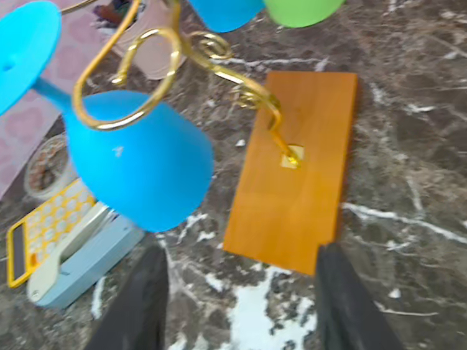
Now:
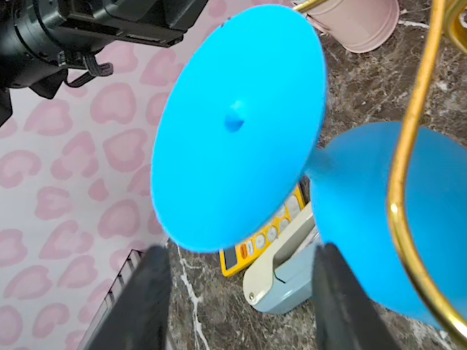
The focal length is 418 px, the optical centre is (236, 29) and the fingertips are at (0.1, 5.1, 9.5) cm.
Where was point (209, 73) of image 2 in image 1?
out of view
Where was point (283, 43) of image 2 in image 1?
[44, 19]
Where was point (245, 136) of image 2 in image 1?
[11, 72]
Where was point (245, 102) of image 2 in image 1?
[17, 55]
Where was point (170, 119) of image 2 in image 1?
out of view
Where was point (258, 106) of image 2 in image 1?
[24, 56]
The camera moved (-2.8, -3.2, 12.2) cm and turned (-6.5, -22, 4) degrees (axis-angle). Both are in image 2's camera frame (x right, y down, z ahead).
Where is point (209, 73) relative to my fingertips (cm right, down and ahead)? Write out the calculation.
Same point in image 1: out of view, so can't triangulate
Depth by eye ≈ 15.5 cm
Right of the camera = (x - centre x) · depth / focal length = (209 - 236) · 15.5 / 418 = -1.0 cm
Down from the camera = (y - centre y) · depth / focal length = (73 - 29) · 15.5 / 418 = 1.6 cm
From the fingertips = (right, down, depth) - fingertips = (-1.0, 1.6, 15.5) - (0.1, 5.1, 9.5) = (-1.1, -3.5, 6.0) cm
Would closing now pinch that exact spot? no
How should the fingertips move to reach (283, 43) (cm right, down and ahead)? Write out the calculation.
Same point in image 1: (44, 19)
Lens distortion: small
Without the rotation = (44, 19) rotated by (6.5, 22, -4) degrees = (214, -19)
Disparity in x = 214 - 283 = -69 px
Pixels from centre = 214 - 236 = -22 px
Depth = (focal length · move right - pixels from centre · move ahead) / disparity = (418 · (-2.8) - (-22) · 12.2) / (-69) = (-1170.4 - (-268.4)) / (-69) = -902 / (-69) = 13.1 cm
Right of the camera = (x - centre x) · depth / focal length = (283 - 236) · 13.1 / 418 = 1.5 cm
Down from the camera = (y - centre y) · depth / focal length = (43 - 29) · 13.1 / 418 = 0.4 cm
From the fingertips = (right, down, depth) - fingertips = (1.5, 0.4, 13.1) - (0.1, 5.1, 9.5) = (1.4, -4.7, 3.6) cm
Would closing now pinch that exact spot? no
